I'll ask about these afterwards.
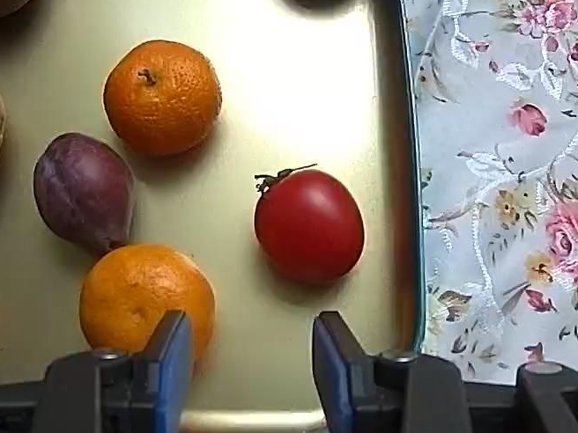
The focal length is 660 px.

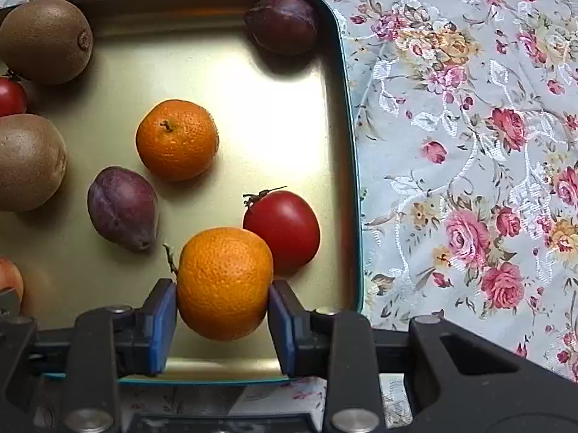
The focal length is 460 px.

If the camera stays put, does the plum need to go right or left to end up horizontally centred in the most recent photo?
right
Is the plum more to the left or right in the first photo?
left
